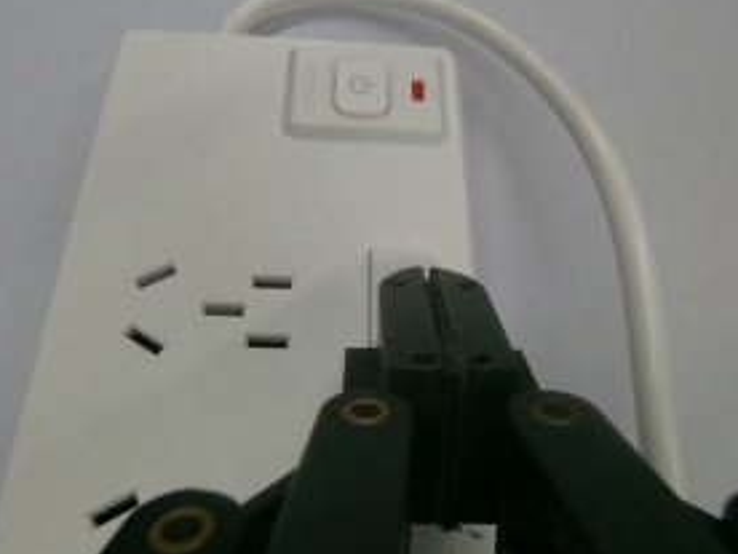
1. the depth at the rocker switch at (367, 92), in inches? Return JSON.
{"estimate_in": 5.5}
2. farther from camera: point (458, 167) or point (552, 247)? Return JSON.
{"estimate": "point (552, 247)"}
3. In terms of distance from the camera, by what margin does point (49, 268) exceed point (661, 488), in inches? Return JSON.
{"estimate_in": 3.3}
